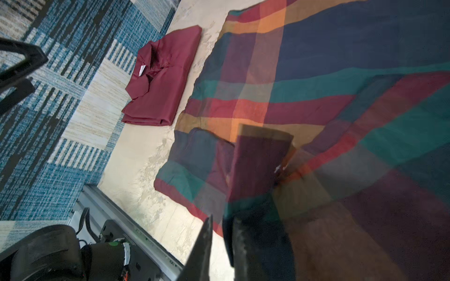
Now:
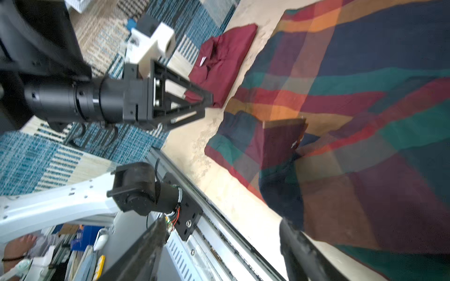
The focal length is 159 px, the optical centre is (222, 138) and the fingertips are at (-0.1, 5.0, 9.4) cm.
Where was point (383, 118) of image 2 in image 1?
[360, 126]
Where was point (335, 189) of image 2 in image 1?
[329, 222]
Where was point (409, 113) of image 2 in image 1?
[389, 118]
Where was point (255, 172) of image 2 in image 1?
[223, 207]
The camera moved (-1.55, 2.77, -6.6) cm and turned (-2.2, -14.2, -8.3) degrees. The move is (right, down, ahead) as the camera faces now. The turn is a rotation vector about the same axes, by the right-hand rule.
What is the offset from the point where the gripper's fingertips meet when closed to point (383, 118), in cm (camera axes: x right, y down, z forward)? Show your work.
Same point in image 1: (360, 126)
Lens distortion: small
With the camera's turn undone = (360, 126) rotated by (2.2, 14.2, 8.3) degrees = (452, 145)
Shift in x = 452 - 383 = 69 px
Pixels from centre = 452 - 222 = 230 px
Depth = (focal length * move right - pixels from centre * move ahead) / shift = (159 * (-1.55) - 230 * (-6.6)) / 69 = (-246.45 - (-1518)) / 69 = 1271.55 / 69 = 18.4 cm
Right of the camera = (x - centre x) * depth / focal length = (383 - 222) * 18.4 / 159 = 18.6 cm
Down from the camera = (y - centre y) * depth / focal length = (118 - 138) * 18.4 / 159 = -2.3 cm
Offset = (right, down, depth) - fingertips = (18.6, -2.3, 18.4) - (-0.1, 5.0, 9.4) = (18.7, -7.3, 9.0) cm
Would closing now pinch that exact spot? no
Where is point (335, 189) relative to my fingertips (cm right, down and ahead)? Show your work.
Same point in image 1: (329, 222)
Lens distortion: small
With the camera's turn undone = (329, 222) rotated by (2.2, 14.2, 8.3) degrees = (378, 252)
Shift in y = 252 - 189 = 63 px
Pixels from centre = 252 - 138 = 114 px
Depth = (focal length * move down - pixels from centre * move ahead) / shift = (159 * 2.77 - 114 * (-6.6)) / 63 = (440.43 - (-752.4)) / 63 = 1192.83 / 63 = 18.9 cm
Right of the camera ~ 13.4 cm
Down from the camera ~ 5.7 cm
Offset = (right, down, depth) - fingertips = (13.4, 5.7, 18.9) - (-0.1, 5.0, 9.4) = (13.5, 0.7, 9.5) cm
Would closing now pinch that exact spot? no
